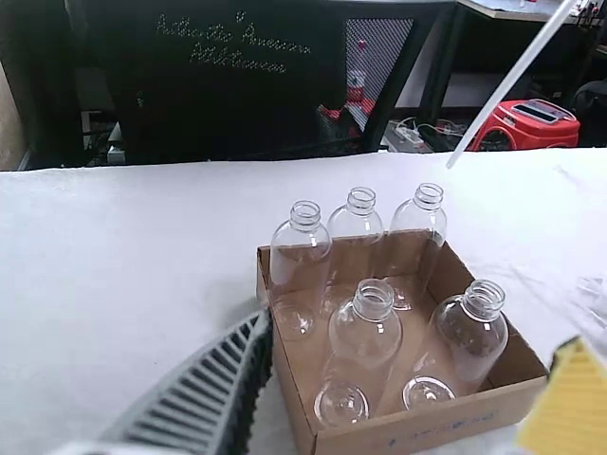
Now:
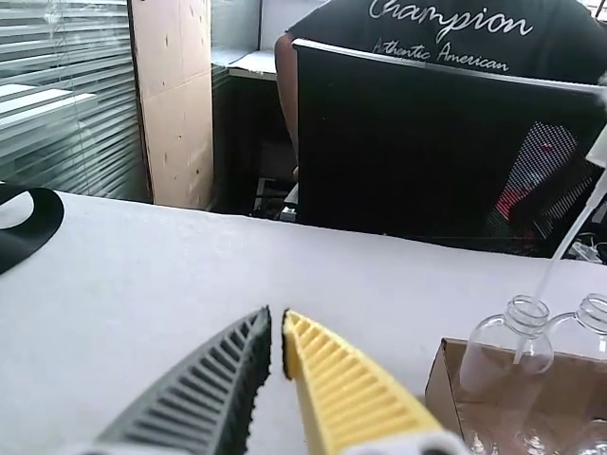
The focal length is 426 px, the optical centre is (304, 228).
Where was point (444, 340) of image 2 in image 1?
[259, 249]
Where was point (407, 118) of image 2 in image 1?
[211, 37]
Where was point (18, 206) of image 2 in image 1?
out of view
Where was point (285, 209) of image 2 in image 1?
[111, 149]
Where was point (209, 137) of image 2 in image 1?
[3, 80]
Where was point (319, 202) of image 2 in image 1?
[144, 136]
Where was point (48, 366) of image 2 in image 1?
out of view
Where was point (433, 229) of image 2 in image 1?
[263, 144]
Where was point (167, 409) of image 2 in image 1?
on the gripper
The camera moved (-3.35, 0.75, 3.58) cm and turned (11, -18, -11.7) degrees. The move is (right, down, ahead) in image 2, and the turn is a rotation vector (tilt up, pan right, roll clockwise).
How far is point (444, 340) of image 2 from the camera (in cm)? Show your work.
Match in image 1: (259, 249)
Lens distortion: small
With the camera's turn undone = (259, 249) rotated by (-11, 18, 11.7) degrees = (382, 338)
Disparity in x = 382 − 444 = -62 px
Pixels from centre = 382 − 304 = 78 px
Depth = (focal length × move right − pixels from centre × move ahead) / disparity = (426 × (-3.35) − 78 × 3.58) / (-62) = (-1427.1 − 279.24) / (-62) = -1706.34 / (-62) = 27.5 cm
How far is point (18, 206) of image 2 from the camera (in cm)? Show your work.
Match in image 1: out of view, so can't triangulate
Estimated depth ≈ 47.9 cm
